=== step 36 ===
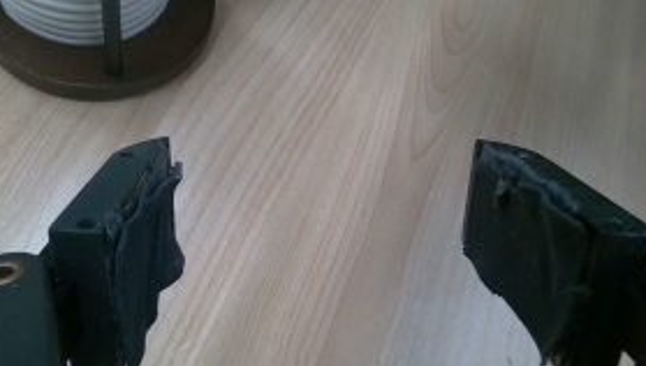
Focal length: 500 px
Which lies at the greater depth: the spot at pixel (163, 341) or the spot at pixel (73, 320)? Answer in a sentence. I'd go with the spot at pixel (163, 341).
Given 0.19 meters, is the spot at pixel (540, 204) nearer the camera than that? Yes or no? yes
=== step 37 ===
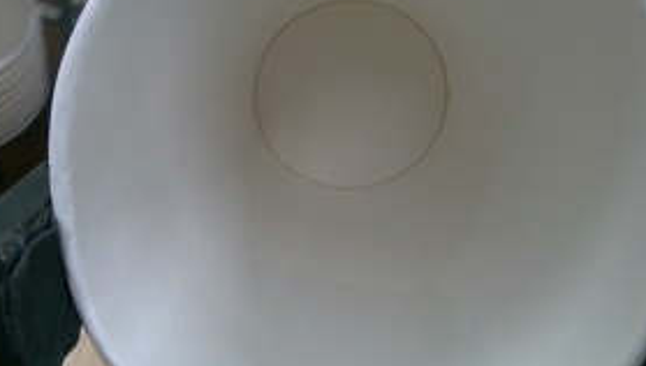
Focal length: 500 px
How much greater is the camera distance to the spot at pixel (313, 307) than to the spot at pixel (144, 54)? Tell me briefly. Around 0.024 meters, I think.
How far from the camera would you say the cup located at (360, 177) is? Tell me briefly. Somewhere near 0.144 meters.
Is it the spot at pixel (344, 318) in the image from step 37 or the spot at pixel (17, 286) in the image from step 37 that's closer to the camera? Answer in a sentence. It looks like the spot at pixel (17, 286) in the image from step 37 is nearer.
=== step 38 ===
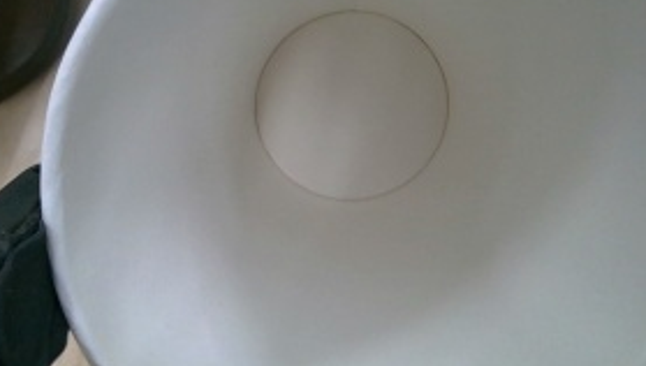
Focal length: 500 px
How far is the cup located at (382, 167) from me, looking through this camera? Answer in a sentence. The camera is 0.145 meters from the cup located at (382, 167).
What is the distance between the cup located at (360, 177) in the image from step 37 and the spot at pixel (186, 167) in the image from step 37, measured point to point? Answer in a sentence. I'd say 0.058 meters.
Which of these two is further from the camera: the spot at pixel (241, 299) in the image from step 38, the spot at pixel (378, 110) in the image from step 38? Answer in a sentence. The farther one is the spot at pixel (378, 110) in the image from step 38.
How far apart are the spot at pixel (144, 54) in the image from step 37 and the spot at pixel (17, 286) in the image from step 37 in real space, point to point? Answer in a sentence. It's about 0.040 meters.
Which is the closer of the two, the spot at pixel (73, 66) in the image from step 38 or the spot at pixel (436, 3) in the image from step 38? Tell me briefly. The spot at pixel (73, 66) in the image from step 38.
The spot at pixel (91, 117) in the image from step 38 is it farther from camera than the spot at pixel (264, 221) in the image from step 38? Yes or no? no
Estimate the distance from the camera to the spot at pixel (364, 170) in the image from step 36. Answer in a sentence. I'd say 0.233 meters.
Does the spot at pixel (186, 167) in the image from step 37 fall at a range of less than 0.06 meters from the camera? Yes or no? no
